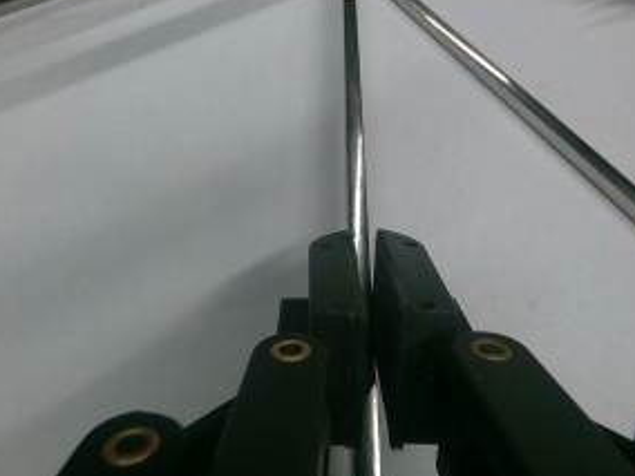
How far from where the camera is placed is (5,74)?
0.136m

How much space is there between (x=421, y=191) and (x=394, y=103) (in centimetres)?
3.0

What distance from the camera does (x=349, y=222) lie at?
0.126 m

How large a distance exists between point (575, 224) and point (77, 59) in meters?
0.150

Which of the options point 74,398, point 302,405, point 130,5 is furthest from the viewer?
point 130,5

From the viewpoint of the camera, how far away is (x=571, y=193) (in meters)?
0.139

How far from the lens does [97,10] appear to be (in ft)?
0.483

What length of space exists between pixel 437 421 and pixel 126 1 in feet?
0.486

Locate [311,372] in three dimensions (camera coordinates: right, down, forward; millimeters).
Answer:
(-1, 18, 66)

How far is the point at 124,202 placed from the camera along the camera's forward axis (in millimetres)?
125

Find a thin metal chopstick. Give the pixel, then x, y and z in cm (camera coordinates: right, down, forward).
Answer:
[354,141], at (1.0, -2.7, 13.8)

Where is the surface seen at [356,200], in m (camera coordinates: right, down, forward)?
(0.011, -0.010, 0.131)

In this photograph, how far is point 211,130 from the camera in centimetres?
13.6

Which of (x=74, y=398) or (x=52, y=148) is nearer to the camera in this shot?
(x=74, y=398)

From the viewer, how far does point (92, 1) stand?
148 mm

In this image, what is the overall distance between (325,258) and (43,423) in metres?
0.072

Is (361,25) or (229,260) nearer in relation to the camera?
(229,260)

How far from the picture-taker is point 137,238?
4.81 inches
